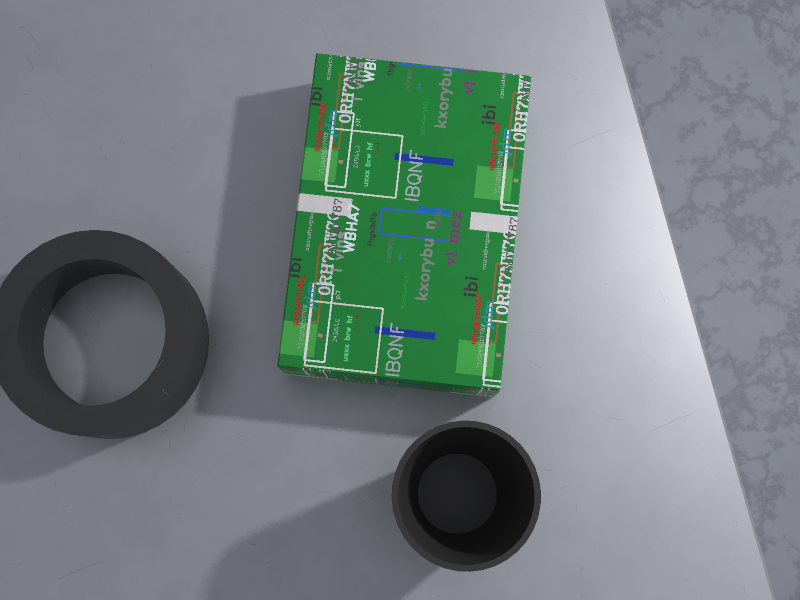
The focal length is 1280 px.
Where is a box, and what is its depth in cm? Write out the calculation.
Position in the image: (405, 225)
Opposite edges: (388, 385), (422, 64)
Size in the image = √((422 - 388)² + (385 - 64)²) = 323 px
Physical size ≈ 17.0 cm
Depth = focal length × physical size / size in the image = 1280 × 17.0 / 323 = 67.4 cm
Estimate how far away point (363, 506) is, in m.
0.694
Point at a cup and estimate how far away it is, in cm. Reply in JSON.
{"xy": [466, 496], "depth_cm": 69.1}
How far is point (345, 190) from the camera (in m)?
0.667
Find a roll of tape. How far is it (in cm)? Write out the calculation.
Position in the image: (37, 304)
Opposite edges: (104, 231), (104, 438)
Size in the image = 438 - 231 = 207 px
Physical size ≈ 10.7 cm
Depth = focal length × physical size / size in the image = 1280 × 10.7 / 207 = 66.2 cm
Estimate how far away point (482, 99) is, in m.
0.674
